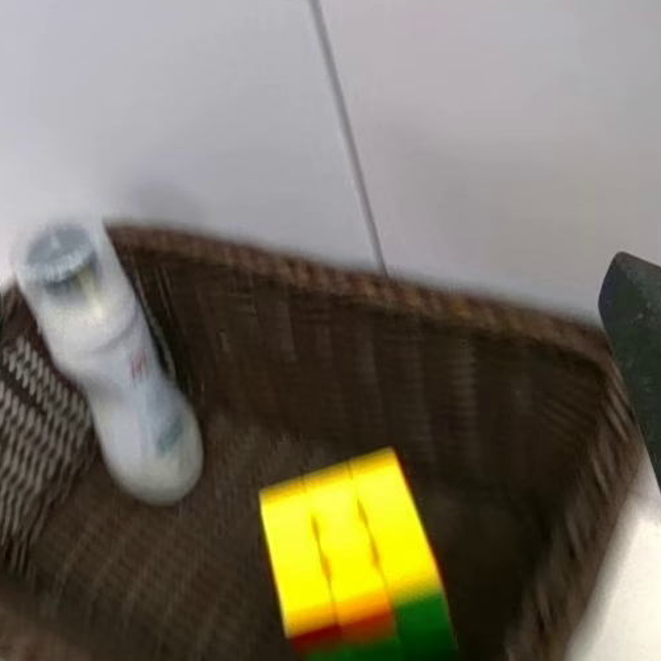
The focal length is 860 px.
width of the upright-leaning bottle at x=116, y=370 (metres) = 0.04
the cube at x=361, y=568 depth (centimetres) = 30
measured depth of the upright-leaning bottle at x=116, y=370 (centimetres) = 36
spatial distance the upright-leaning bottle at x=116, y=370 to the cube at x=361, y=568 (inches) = 5
